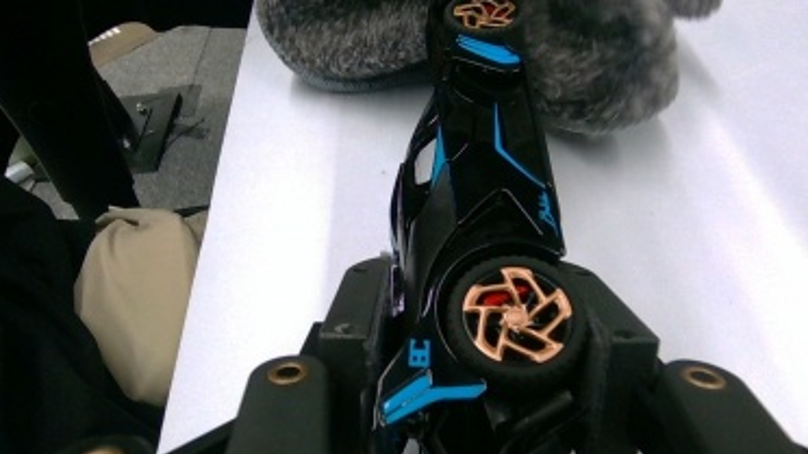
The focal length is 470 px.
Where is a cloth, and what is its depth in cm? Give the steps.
Location: (133, 287)
Edges: (114, 374), (149, 210)
Span in pixels = √((149 - 114)² + (374 - 210)²) = 168 px
Actual span ≈ 10.1 cm
Depth = focal length · actual span / span in pixels = 470 · 10.1 / 168 = 28.3 cm
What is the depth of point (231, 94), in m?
1.308
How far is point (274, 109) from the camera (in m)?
0.211
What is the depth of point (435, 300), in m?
0.076
